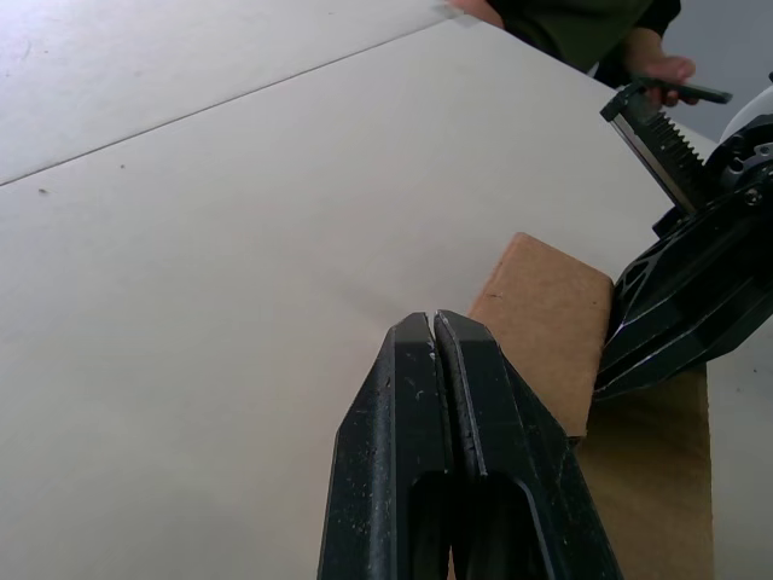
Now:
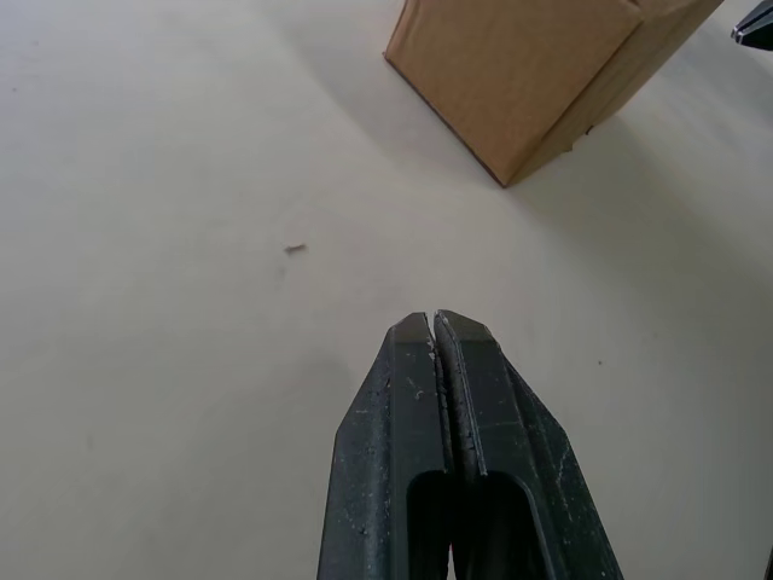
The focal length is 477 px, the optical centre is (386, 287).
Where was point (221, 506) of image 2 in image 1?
out of view
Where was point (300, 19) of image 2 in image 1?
[194, 534]
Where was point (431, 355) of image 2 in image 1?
on the gripper
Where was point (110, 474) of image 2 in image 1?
out of view
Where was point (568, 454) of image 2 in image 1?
on the gripper
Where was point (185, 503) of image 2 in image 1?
out of view
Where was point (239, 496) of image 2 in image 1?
out of view
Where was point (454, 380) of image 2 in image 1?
on the gripper
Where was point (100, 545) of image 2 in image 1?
out of view
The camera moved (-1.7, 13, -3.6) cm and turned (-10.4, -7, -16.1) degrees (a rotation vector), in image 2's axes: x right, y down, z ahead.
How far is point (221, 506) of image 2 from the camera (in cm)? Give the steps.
Match in image 1: out of view, so can't triangulate
Depth ≈ 9.5 cm
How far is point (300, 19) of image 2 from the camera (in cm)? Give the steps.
Match in image 1: (194, 534)
Lens distortion: small
Without the rotation = (194, 534) rotated by (10.4, 7, 16.1) degrees = (225, 378)
Disparity in y = 378 - 19 = 359 px
Pixels from centre = 378 - 287 = 91 px
Depth = (focal length × move down - pixels from centre × move ahead) / disparity = (477 × 13 - 91 × (-3.6)) / 359 = (6201 - (-327.6)) / 359 = 6528.6 / 359 = 18.2 cm
